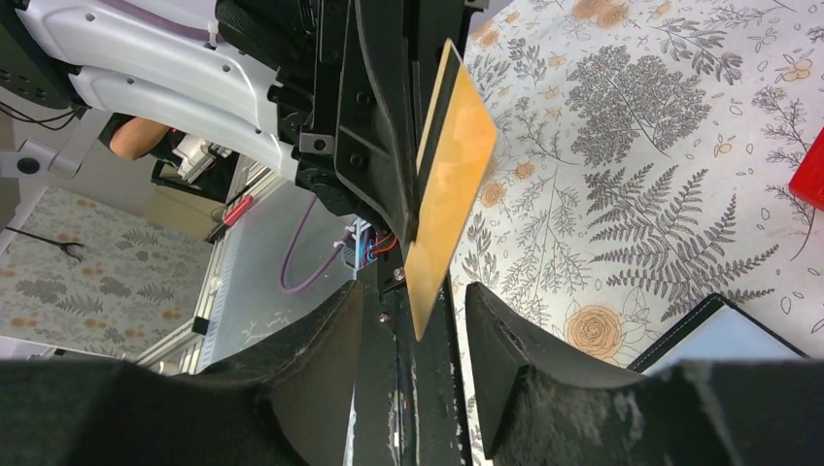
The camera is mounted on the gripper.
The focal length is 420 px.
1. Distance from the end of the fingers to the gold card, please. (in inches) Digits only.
2.4
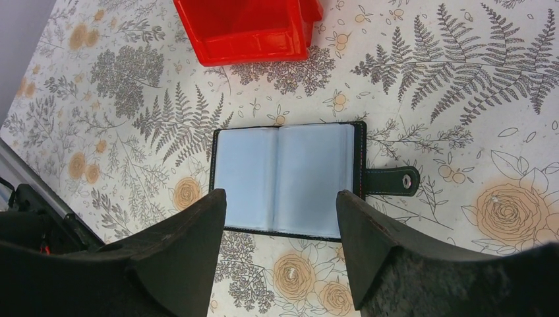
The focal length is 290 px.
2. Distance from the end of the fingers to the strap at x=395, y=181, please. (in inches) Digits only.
4.6
